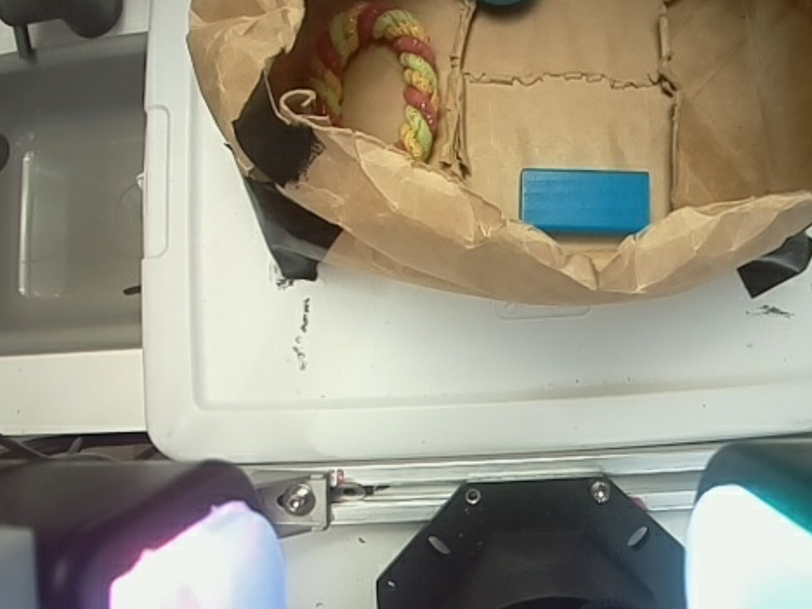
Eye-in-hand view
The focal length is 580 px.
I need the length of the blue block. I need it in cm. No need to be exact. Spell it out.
six centimetres
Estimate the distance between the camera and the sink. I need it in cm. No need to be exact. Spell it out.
thirty-four centimetres
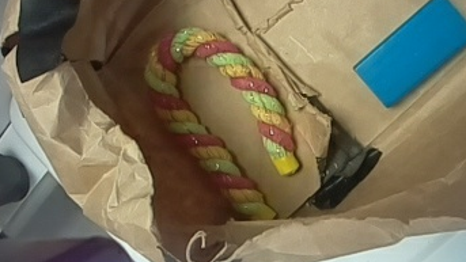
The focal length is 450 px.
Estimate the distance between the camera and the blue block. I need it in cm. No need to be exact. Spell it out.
twenty-four centimetres
